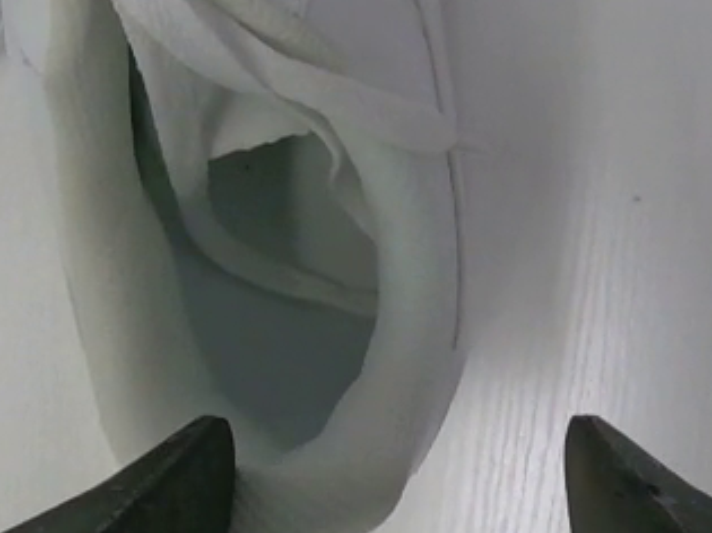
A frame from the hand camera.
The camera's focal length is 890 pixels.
Q1. Estimate the distance between the camera and the surface at x=25, y=62.
[A] 248 millimetres
[B] 141 millimetres
[C] 46 millimetres
[D] 81 millimetres
A1. [B] 141 millimetres

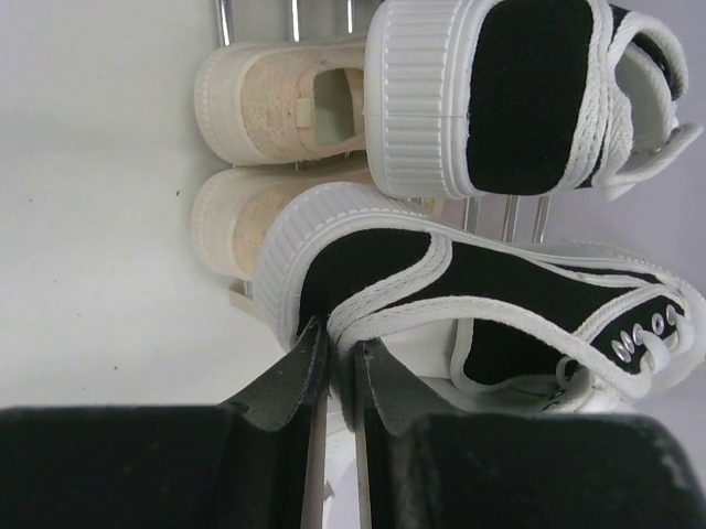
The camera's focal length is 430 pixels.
Q2. Estimate the distance between the camera and the surface at x=54, y=183.
[A] 147 millimetres
[B] 258 millimetres
A2. [B] 258 millimetres

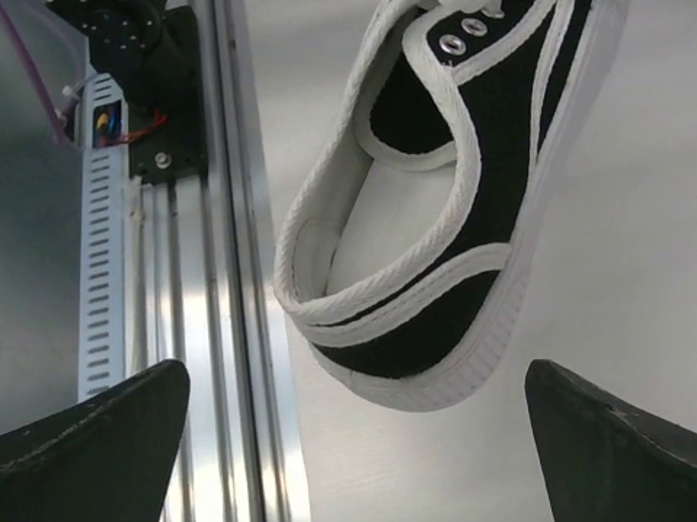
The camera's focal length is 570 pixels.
Q3. Estimate the distance between the camera and the surface at x=89, y=295.
[A] 982 millimetres
[B] 474 millimetres
A3. [B] 474 millimetres

